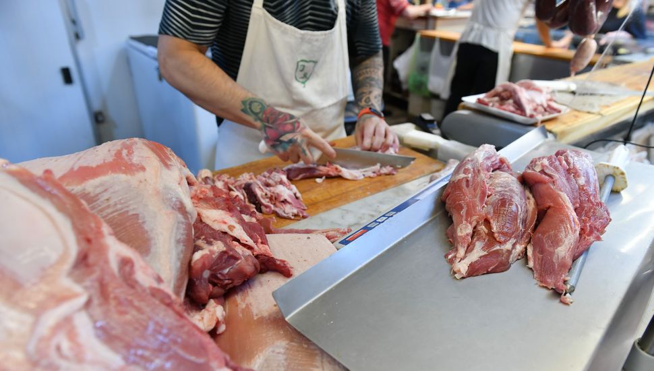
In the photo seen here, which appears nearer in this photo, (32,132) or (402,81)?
(32,132)

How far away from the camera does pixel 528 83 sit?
3371 mm

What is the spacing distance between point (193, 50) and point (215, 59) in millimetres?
580

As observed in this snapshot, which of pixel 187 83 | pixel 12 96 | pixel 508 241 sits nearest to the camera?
pixel 508 241

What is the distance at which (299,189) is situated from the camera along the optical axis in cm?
234

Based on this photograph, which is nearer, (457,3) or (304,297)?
(304,297)

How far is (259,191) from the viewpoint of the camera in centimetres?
213

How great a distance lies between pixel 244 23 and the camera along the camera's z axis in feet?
8.10

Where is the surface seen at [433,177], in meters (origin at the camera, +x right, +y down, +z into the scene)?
(0.63, -0.05, 2.33)

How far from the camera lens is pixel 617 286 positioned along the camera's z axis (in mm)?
1414

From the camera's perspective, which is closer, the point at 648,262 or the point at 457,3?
the point at 648,262

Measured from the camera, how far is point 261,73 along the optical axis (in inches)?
105

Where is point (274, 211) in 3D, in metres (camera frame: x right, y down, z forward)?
(-0.28, 0.14, 2.07)

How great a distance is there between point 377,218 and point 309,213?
0.45m

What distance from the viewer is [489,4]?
215 inches

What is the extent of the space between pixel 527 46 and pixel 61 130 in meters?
7.05

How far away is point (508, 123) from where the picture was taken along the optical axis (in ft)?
9.73

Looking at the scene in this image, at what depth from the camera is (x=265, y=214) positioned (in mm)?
2061

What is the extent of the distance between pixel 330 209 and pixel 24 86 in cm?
448

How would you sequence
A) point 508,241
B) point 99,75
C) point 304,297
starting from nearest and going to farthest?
point 304,297, point 508,241, point 99,75

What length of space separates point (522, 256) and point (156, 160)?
141 centimetres

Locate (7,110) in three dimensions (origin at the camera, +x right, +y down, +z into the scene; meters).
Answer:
(-3.67, -0.86, 4.53)

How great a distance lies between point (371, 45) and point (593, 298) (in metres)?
2.45
